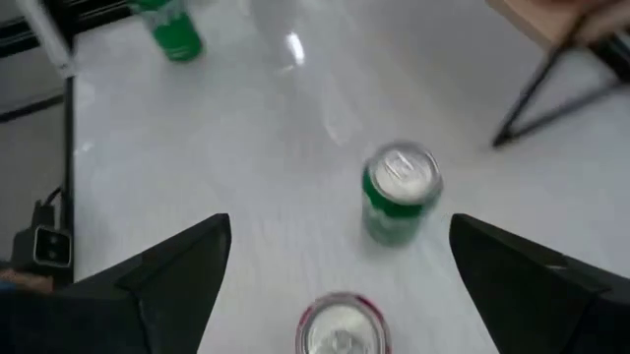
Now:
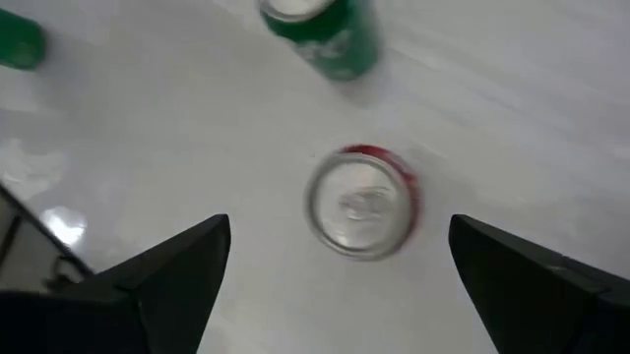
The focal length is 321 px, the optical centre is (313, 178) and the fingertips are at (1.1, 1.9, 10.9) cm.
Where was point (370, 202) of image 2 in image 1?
[353, 347]
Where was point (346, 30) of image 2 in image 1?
[406, 222]
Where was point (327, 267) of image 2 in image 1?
out of view
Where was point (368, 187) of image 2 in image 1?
[357, 333]
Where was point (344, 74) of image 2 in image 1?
[379, 237]
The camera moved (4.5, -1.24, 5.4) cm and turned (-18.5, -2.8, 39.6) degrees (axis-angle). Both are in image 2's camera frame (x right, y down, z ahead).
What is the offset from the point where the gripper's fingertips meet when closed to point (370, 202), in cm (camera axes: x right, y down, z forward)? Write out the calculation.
Same point in image 1: (353, 347)
Lens distortion: small
Corrected for the turn = (353, 347) rotated by (18.5, 2.8, -39.6) degrees = (423, 177)
Parallax in x = 423 - 370 = 53 px
Pixels from centre = 423 - 313 = 110 px
Depth = (focal length * move right - pixels from centre * move ahead) / parallax = (321 * 4.5 - 110 * 5.4) / 53 = (1444.5 - 594) / 53 = 850.5 / 53 = 16.0 cm
Right of the camera = (x - centre x) * depth / focal length = (370 - 313) * 16.0 / 321 = 2.8 cm
Down from the camera = (y - centre y) * depth / focal length = (202 - 178) * 16.0 / 321 = 1.2 cm
Offset = (right, down, depth) - fingertips = (2.8, 1.2, 16.0) - (1.1, 1.9, 10.9) = (1.7, -0.7, 5.1) cm
If I closed now, would that point be between the fingertips? no
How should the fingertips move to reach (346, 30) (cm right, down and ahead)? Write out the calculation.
Same point in image 1: (406, 222)
Lens distortion: small
Corrected for the turn = (406, 222) rotated by (18.5, 2.8, -39.6) degrees = (397, 46)
Parallax in x = 397 - 346 = 51 px
Pixels from centre = 397 - 313 = 84 px
Depth = (focal length * move right - pixels from centre * move ahead) / parallax = (321 * 4.5 - 84 * 5.4) / 51 = (1444.5 - 453.6) / 51 = 990.9 / 51 = 19.4 cm
Right of the camera = (x - centre x) * depth / focal length = (346 - 313) * 19.4 / 321 = 2.0 cm
Down from the camera = (y - centre y) * depth / focal length = (30 - 178) * 19.4 / 321 = -8.9 cm
Offset = (right, down, depth) - fingertips = (2.0, -8.9, 19.4) - (1.1, 1.9, 10.9) = (0.9, -10.8, 8.5) cm
If I closed now, would that point be between the fingertips? no
